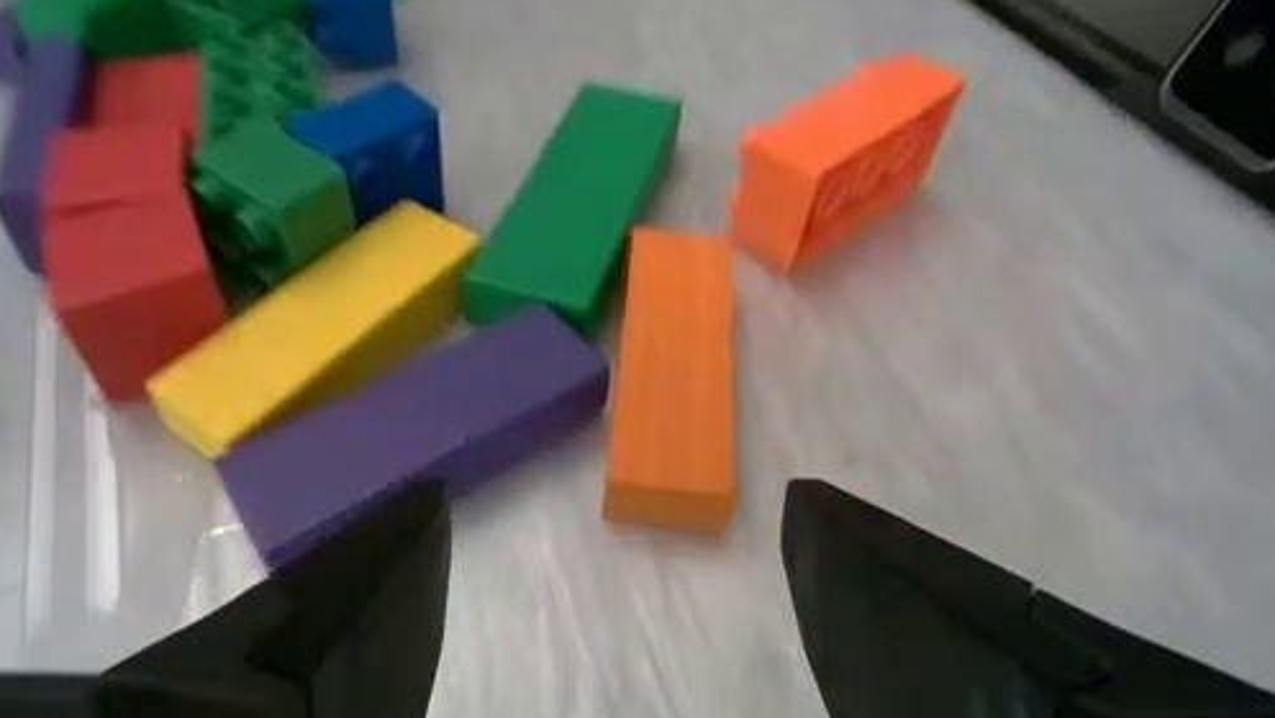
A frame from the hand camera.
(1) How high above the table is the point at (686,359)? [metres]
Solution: 0.016m
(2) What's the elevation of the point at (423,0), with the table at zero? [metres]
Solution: 0.000m
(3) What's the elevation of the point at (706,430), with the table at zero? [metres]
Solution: 0.015m
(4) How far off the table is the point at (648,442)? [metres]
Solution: 0.015m
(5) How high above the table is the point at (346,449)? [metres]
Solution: 0.016m
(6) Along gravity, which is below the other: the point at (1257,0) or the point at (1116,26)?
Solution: the point at (1116,26)
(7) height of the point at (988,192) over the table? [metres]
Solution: 0.000m
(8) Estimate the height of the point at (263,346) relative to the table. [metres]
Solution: 0.017m
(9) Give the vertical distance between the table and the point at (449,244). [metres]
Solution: 0.016m
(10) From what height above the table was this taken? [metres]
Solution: 0.142m
